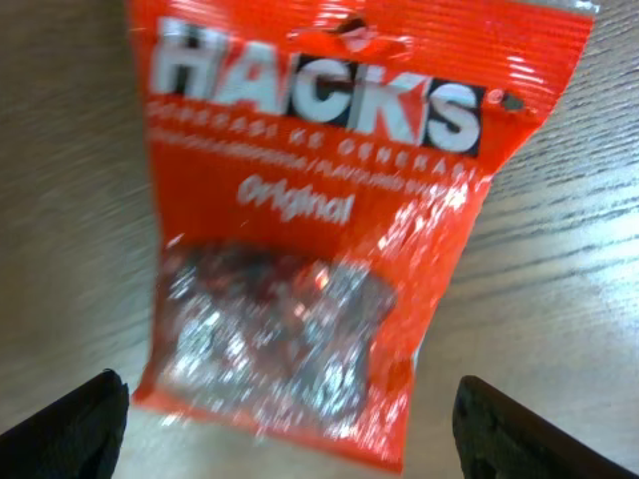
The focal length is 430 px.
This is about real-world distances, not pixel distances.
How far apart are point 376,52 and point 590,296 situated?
12.4 centimetres

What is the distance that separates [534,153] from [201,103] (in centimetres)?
10.6

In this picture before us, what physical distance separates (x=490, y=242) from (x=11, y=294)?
19.1 centimetres

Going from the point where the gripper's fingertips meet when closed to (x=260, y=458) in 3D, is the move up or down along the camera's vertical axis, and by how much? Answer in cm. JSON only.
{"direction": "down", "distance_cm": 7.3}

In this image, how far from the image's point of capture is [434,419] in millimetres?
195

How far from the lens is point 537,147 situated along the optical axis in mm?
143

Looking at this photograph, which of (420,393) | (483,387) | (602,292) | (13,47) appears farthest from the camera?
(420,393)

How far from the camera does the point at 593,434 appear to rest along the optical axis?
0.646 ft

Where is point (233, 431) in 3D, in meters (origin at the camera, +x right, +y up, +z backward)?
(-0.041, -0.091, -0.202)

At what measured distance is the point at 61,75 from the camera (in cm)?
13.3

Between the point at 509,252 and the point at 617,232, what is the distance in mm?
35

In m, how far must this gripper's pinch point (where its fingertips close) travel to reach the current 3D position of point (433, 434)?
0.132

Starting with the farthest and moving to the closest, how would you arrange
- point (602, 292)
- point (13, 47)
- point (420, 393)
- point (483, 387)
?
point (420, 393) → point (602, 292) → point (13, 47) → point (483, 387)

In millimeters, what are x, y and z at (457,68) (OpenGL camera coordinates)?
(33, 42, -108)

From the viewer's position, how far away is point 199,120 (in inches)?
4.16

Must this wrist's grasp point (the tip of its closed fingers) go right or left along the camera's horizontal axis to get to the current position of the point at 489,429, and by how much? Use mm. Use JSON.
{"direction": "right", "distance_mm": 38}

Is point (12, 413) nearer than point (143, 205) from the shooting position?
No

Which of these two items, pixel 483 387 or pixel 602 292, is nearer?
pixel 483 387

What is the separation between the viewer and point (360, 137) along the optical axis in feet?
0.355

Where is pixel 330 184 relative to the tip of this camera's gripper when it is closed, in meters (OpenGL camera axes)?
(0.010, 0.049, -0.016)

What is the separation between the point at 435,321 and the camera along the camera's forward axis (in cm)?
17.3

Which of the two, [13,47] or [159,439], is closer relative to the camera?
[13,47]

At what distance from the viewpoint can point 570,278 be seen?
16.3 cm

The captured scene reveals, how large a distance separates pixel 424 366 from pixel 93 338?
0.461ft

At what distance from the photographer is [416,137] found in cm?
11.0

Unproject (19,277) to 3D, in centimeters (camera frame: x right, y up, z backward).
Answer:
(-12.2, -1.6, -16.6)
